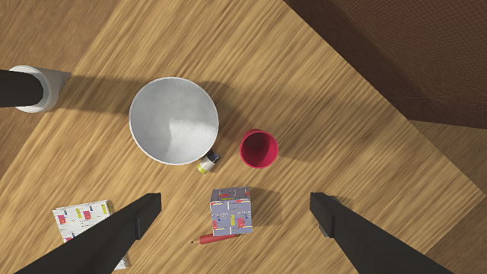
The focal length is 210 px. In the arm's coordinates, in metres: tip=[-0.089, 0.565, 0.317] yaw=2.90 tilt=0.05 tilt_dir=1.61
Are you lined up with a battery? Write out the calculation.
Battery: at (208, 161)
Going straight down, the gripper lands at: (235, 128)
Offset right in the picture ≈ -0.055 m
Offset up in the picture ≈ -0.068 m
Picture right, in the arm's axes = (cos(yaw), sin(yaw)) = (cos(2.90), sin(2.90)) = (-0.971, 0.239)
Picture up, in the arm's axes = (-sin(yaw), cos(yaw)) = (-0.239, -0.971)
Move = offset right · picture right + offset up · picture up = -0.055 · (-0.971, 0.239) + (-0.068) · (-0.239, -0.971) = (0.070, 0.053) m
New position = tip + move = (-0.089, 0.565) + (0.070, 0.053) = (-0.019, 0.618) m
Distance to move = √(0.070² + 0.053²) = 0.088 m
Lined up (within 0.02 m)? 0.088 ≥ 0.02, so no
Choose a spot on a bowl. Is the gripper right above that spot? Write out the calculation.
Bowl: at (173, 120)
Going straight down, the gripper lands at: (235, 128)
Offset right in the picture ≈ -0.130 m
Offset up in the picture ≈ 0.015 m
Picture right, in the arm's axes = (cos(yaw), sin(yaw)) = (cos(2.90), sin(2.90)) = (-0.971, 0.239)
Picture up, in the arm's axes = (-sin(yaw), cos(yaw)) = (-0.239, -0.971)
Move = offset right · picture right + offset up · picture up = -0.130 · (-0.971, 0.239) + 0.015 · (-0.239, -0.971) = (0.123, -0.046) m
New position = tip + move = (-0.089, 0.565) + (0.123, -0.046) = (0.034, 0.519) m
Distance to move = √(0.123² + (-0.046)²) = 0.131 m
Lined up (within 0.02 m)? 0.131 ≥ 0.02, so no
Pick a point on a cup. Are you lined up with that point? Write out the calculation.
Cup: at (258, 148)
Going straight down, the gripper lands at: (235, 128)
Offset right in the picture ≈ 0.051 m
Offset up in the picture ≈ -0.044 m
Picture right, in the arm's axes = (cos(yaw), sin(yaw)) = (cos(2.90), sin(2.90)) = (-0.971, 0.239)
Picture up, in the arm's axes = (-sin(yaw), cos(yaw)) = (-0.239, -0.971)
Move = offset right · picture right + offset up · picture up = 0.051 · (-0.971, 0.239) + (-0.044) · (-0.239, -0.971) = (-0.039, 0.055) m
New position = tip + move = (-0.089, 0.565) + (-0.039, 0.055) = (-0.128, 0.620) m
Distance to move = √((-0.039)² + 0.055²) = 0.067 m
Lined up (within 0.02 m)? 0.067 ≥ 0.02, so no
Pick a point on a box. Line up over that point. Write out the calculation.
Box: at (230, 211)
Going straight down, the gripper lands at: (235, 128)
Offset right in the picture ≈ -0.008 m
Offset up in the picture ≈ -0.162 m
Picture right, in the arm's axes = (cos(yaw), sin(yaw)) = (cos(2.90), sin(2.90)) = (-0.971, 0.239)
Picture up, in the arm's axes = (-sin(yaw), cos(yaw)) = (-0.239, -0.971)
Move = offset right · picture right + offset up · picture up = -0.008 · (-0.971, 0.239) + (-0.162) · (-0.239, -0.971) = (0.046, 0.155) m
New position = tip + move = (-0.089, 0.565) + (0.046, 0.155) = (-0.043, 0.720) m
Distance to move = √(0.046² + 0.155²) = 0.162 m
Lined up to begin with (within 0.02 m)? 0.162 ≥ 0.02, so no
